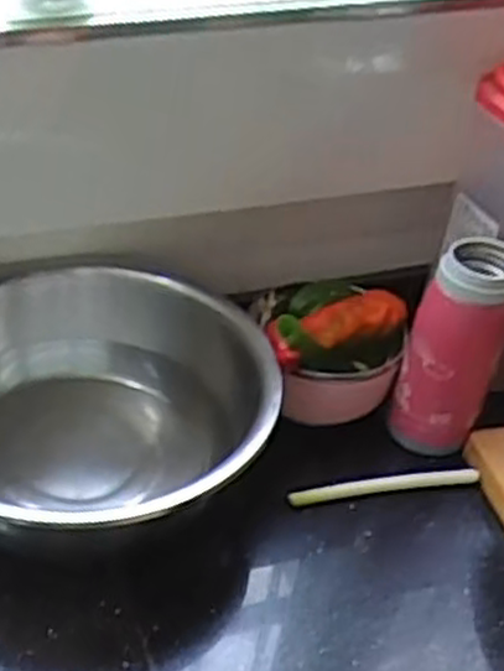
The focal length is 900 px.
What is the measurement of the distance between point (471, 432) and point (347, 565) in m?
0.16

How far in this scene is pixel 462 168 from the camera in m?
0.78

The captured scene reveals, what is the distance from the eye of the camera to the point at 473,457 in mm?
738

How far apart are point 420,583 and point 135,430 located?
9.90 inches

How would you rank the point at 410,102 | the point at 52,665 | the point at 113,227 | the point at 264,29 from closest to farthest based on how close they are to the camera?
the point at 52,665, the point at 264,29, the point at 113,227, the point at 410,102

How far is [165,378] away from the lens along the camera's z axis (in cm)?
74.3

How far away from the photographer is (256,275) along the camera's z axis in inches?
33.14

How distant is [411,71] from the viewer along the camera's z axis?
2.561 feet

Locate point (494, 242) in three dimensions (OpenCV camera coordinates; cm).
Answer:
(17.1, -6.3, 70.4)

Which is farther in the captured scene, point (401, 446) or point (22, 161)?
point (401, 446)

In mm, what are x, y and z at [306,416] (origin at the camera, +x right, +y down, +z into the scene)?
(43, 69, 750)

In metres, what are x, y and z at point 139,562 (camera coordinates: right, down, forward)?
(-0.080, 0.164, 0.627)

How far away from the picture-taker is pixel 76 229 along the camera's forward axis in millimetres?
729

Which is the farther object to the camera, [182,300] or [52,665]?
[182,300]

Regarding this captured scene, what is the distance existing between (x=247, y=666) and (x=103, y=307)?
1.072 ft

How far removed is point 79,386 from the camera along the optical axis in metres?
0.74

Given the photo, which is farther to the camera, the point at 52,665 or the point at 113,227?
the point at 113,227

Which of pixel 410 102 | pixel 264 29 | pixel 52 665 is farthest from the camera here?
pixel 410 102

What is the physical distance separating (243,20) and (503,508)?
0.40m

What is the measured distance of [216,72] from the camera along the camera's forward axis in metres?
0.68

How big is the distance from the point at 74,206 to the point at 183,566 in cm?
29.4

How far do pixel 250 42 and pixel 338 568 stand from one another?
1.243 ft

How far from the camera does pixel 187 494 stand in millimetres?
561
